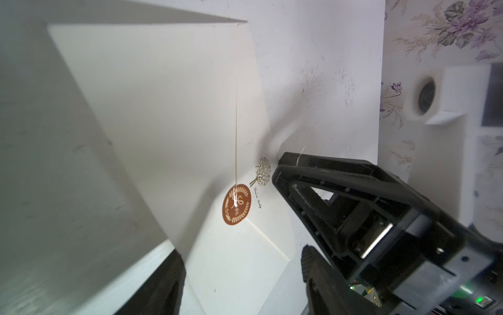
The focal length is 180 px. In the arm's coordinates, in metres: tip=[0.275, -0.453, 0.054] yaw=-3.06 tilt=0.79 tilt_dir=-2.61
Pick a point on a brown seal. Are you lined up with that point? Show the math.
Brown seal: pixel (236, 204)
Spot straight below the gripper: (211, 225)
Offset right in the picture ≈ 0.023 m
Offset up in the picture ≈ 0.008 m
Picture right, in the arm's axes = (cos(yaw), sin(yaw)) = (cos(-3.06), sin(-3.06)) = (-0.997, -0.082)
Picture up, in the arm's axes = (-sin(yaw), cos(yaw)) = (0.082, -0.997)
Move = offset right × picture right + offset up × picture up = 0.023 × (-0.997, -0.082) + 0.008 × (0.082, -0.997) = (-0.022, -0.010) m
Target = tip + move = (0.275, -0.453) + (-0.022, -0.010) = (0.253, -0.463) m
Distance to move = √((-0.022)² + (-0.010)²) = 0.024 m
Lined up (within 0.02 m)? 0.024 ≥ 0.02, so no
